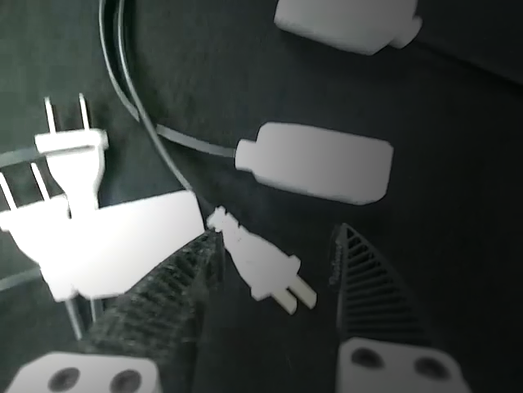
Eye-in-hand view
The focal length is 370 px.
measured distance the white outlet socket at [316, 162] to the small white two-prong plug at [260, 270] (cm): 4.5
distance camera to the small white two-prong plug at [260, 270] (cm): 13.9
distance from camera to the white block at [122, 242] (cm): 13.1
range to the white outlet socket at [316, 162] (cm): 13.5
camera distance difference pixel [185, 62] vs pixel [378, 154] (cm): 2.1
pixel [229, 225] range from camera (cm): 14.2
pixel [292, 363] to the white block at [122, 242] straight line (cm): 8.6
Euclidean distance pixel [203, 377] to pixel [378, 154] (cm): 11.3
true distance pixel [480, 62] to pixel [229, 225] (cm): 13.0
